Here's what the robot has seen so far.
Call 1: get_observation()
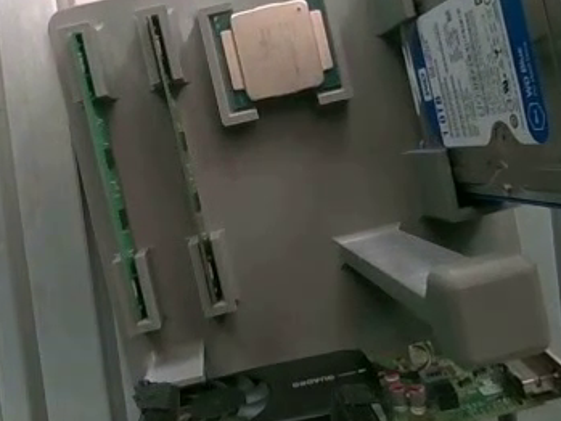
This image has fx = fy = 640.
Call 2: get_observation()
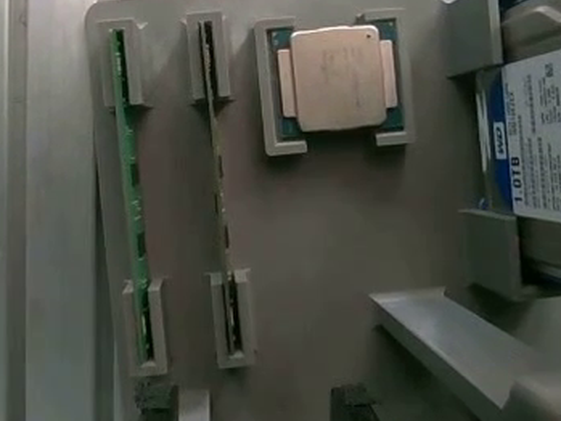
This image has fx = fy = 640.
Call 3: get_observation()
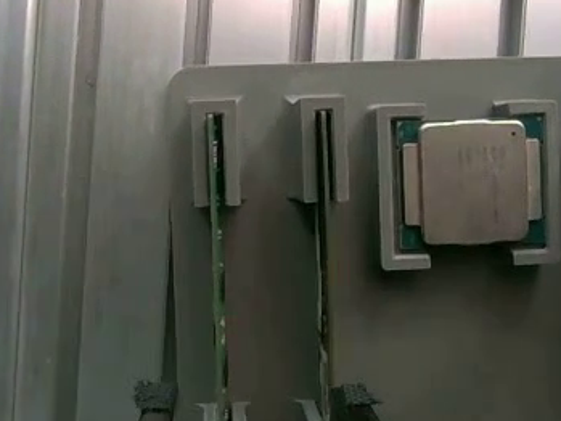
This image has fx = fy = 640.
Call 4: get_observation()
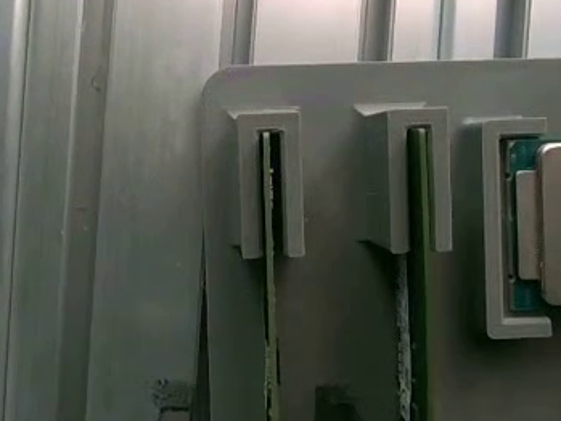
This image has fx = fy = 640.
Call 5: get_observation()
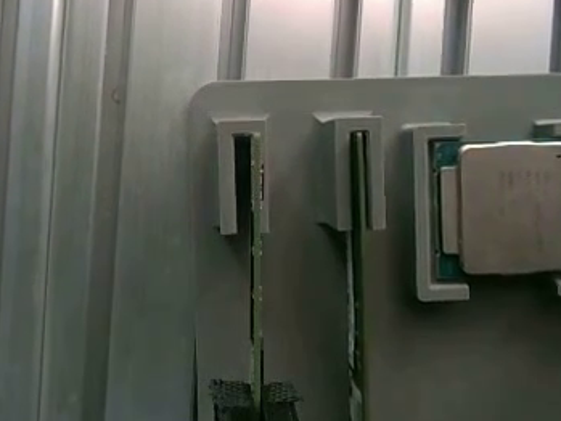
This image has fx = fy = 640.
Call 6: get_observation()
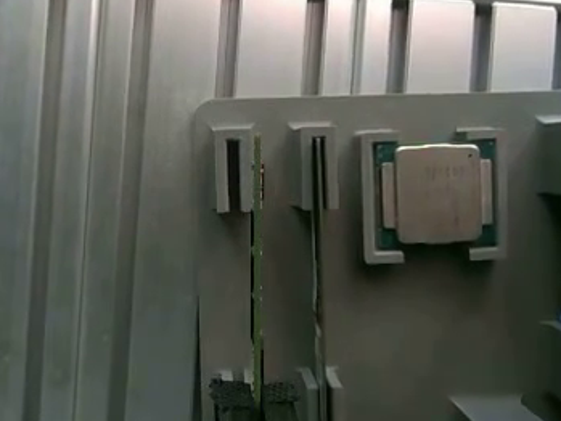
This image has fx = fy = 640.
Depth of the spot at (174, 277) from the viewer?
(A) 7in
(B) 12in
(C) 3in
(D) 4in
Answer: (B)
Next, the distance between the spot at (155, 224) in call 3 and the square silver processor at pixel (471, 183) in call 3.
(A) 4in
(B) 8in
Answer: (A)
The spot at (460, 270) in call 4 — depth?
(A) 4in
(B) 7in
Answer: (B)
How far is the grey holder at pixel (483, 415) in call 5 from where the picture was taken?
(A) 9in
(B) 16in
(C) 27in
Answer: (A)
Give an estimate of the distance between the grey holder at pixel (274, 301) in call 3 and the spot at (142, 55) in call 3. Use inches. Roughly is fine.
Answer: 4in
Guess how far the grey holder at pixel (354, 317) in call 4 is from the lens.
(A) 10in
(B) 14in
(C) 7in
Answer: (C)
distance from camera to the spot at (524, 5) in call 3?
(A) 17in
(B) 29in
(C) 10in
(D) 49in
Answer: (C)
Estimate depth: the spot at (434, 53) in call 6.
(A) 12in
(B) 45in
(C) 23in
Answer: (A)
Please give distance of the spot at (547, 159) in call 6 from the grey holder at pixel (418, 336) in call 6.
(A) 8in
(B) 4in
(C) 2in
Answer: (B)
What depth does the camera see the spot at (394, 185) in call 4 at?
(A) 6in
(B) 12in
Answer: (A)
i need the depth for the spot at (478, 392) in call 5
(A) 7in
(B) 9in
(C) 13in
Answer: (B)
